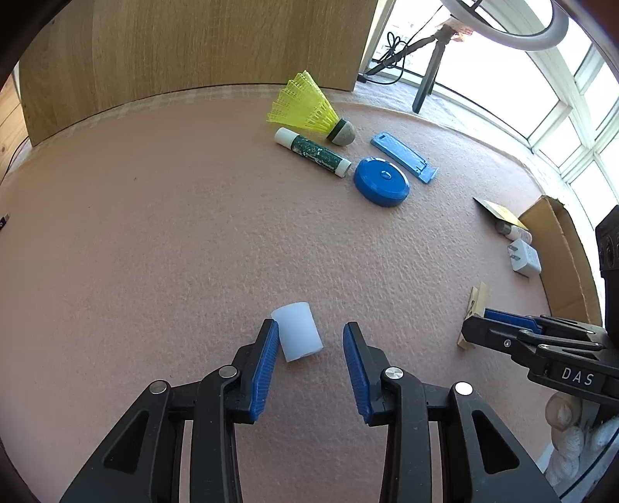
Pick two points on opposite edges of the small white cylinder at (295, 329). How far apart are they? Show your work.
True span ≈ 3.0 cm
Endpoints: (287, 304), (305, 356)
Apparent span = √((305 - 287)² + (356 - 304)²) = 55 px
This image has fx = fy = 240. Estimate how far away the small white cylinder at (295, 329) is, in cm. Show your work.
Depth = focal length · true span / apparent span = 240 · 3.0 / 55 = 13.1 cm
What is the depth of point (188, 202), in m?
0.151
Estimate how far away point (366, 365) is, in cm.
8.3
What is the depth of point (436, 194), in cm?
21.5
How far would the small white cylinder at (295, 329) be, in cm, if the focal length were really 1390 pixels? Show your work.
Depth = focal length · true span / apparent span = 1390 · 3.0 / 55 = 75.8 cm
